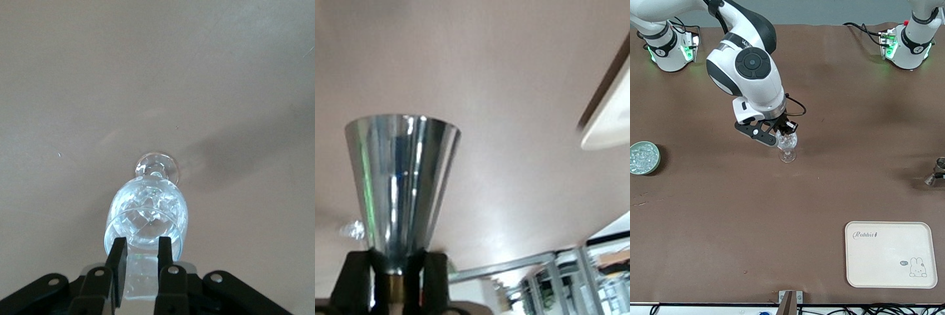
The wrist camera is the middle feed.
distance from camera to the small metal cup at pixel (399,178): 6 in
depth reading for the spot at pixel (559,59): 12 in
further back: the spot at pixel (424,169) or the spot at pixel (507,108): The spot at pixel (507,108)
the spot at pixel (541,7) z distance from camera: 10 in
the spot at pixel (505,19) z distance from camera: 10 in
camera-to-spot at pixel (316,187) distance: 18 in
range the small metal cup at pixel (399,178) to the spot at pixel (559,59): 8 in
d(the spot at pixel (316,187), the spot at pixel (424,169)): 13 in
